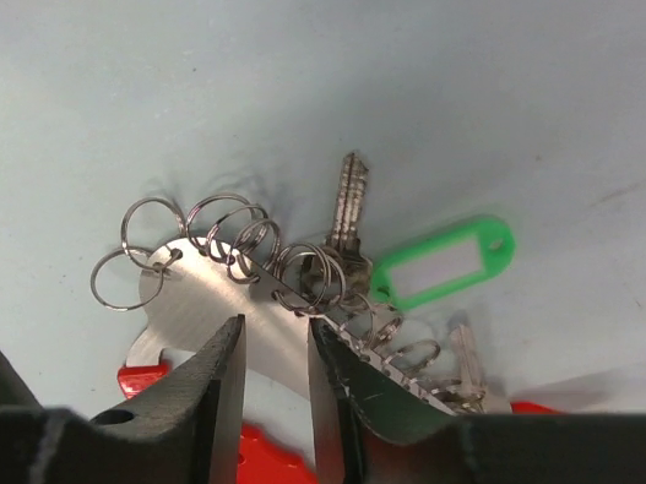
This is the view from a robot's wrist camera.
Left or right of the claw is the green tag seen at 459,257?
right

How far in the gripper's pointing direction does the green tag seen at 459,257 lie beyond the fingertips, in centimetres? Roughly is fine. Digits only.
2

